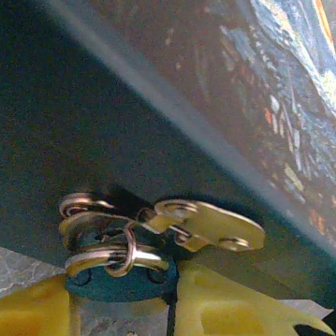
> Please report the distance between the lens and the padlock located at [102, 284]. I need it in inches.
Roughly 3.0 inches from the viewpoint.
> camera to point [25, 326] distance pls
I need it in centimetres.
6.9 centimetres.
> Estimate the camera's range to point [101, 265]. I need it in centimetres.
7.2 centimetres or so.
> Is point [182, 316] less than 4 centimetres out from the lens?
Nope
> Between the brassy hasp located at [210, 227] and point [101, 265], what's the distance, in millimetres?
Around 23 millimetres, point to point.
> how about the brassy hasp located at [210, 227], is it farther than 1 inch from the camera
Yep
